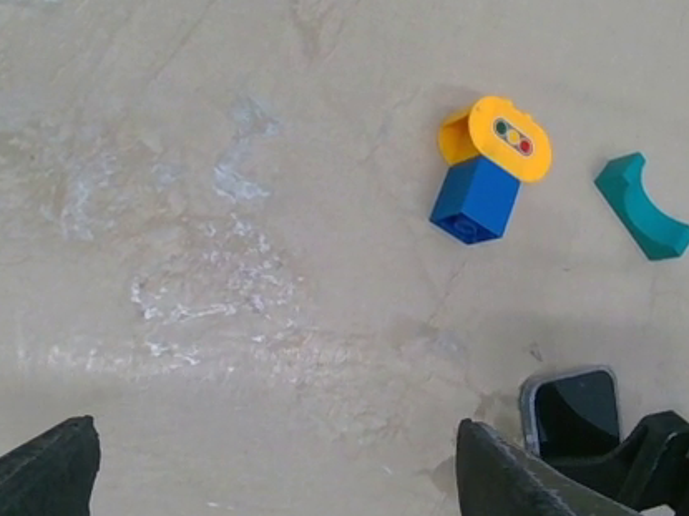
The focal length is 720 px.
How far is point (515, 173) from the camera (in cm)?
41.6
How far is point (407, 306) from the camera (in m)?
0.418
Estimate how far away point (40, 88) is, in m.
0.336
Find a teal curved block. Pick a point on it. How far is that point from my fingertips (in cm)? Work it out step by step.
Where the fingertips would meet: pixel (276, 432), depth ≈ 14.8 cm
Teal curved block: pixel (663, 234), depth ≈ 49.0 cm
Ahead = object depth - fingertip depth = 49.0 - 14.8 = 34.2 cm
Right of the fingertips ≈ 24.8 cm
Down from the fingertips ≈ -8.0 cm
Total distance = sqrt(ahead^2 + right^2 + down^2) = sqrt(34.2^2 + 24.8^2 + (-8.0)^2) = 43.0 cm
